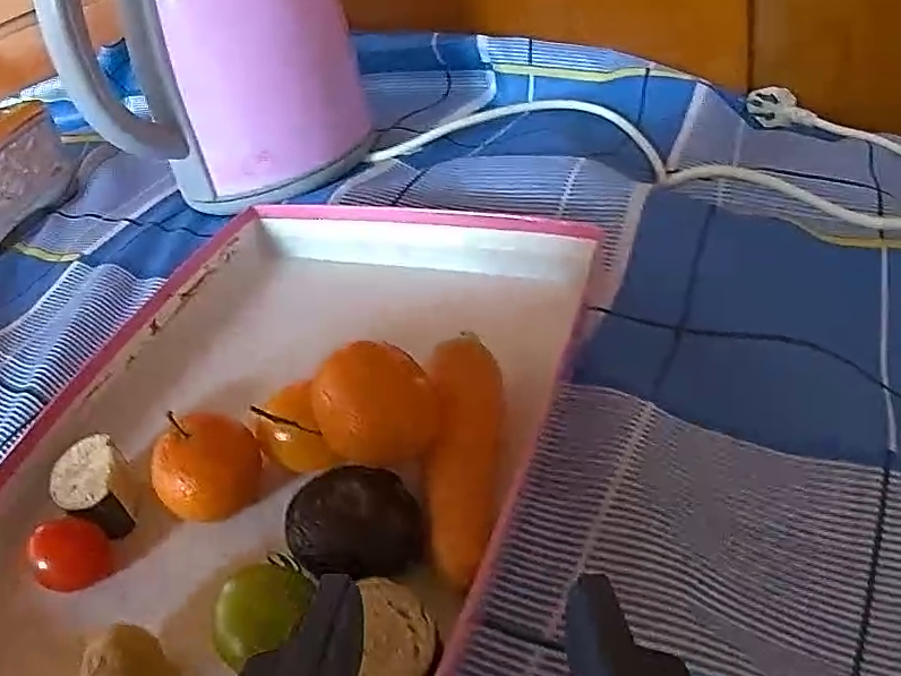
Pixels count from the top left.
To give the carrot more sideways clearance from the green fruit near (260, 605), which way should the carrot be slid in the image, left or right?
right
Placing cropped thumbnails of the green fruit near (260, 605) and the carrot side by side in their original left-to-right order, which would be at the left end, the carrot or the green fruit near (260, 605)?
the green fruit
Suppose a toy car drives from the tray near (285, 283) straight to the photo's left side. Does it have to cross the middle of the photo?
no
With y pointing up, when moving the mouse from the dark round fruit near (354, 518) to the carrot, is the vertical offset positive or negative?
positive
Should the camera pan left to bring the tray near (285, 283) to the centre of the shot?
yes
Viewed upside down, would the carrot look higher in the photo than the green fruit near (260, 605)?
no
